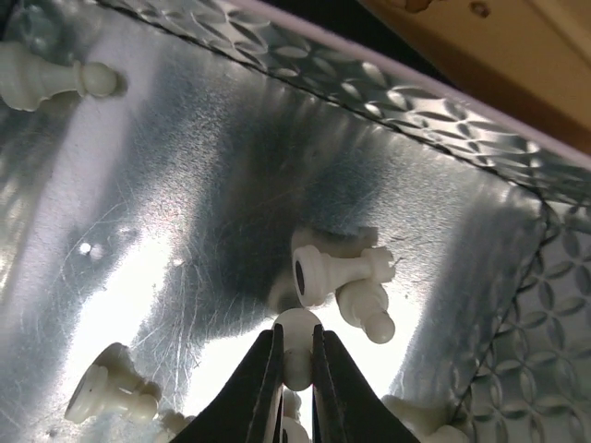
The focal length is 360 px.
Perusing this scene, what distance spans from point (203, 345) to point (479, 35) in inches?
4.55

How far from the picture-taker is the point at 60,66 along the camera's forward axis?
0.299ft

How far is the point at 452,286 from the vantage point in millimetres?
121

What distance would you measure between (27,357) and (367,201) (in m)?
0.117

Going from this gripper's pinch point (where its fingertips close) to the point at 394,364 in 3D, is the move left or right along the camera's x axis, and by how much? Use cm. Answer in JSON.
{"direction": "right", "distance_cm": 3.3}

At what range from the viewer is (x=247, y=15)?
6.1 cm

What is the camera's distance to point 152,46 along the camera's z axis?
3.90 inches

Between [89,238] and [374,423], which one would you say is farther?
[89,238]

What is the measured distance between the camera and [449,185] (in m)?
0.114

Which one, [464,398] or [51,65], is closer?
[51,65]

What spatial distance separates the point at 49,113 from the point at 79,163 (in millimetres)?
15

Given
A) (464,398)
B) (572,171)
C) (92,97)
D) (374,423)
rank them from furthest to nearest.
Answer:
(464,398), (92,97), (572,171), (374,423)

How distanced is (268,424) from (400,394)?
3.17 inches

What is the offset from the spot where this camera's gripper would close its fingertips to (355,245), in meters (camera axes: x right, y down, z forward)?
(0.018, -0.026, 0.019)

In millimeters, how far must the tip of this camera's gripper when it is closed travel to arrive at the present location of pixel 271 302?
23

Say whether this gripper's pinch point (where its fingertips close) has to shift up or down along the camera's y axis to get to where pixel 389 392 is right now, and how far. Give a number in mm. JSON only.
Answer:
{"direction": "down", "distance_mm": 26}

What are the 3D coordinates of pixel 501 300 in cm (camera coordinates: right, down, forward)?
(7.0, 2.6, 12.3)

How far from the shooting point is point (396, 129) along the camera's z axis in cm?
10.8

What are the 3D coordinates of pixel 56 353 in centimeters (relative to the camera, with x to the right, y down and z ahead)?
(-7.5, 4.1, 11.2)

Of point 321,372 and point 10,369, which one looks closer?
point 321,372

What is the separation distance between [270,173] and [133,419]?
88 millimetres

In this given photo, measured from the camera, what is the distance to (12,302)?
10.8 cm

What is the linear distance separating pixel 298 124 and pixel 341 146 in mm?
14

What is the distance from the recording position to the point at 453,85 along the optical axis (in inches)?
4.36

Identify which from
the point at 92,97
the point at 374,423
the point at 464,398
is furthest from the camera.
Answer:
the point at 464,398

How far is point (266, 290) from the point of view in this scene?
0.115 m

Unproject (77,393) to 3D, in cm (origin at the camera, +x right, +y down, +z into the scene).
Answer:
(-6.4, 5.0, 10.5)
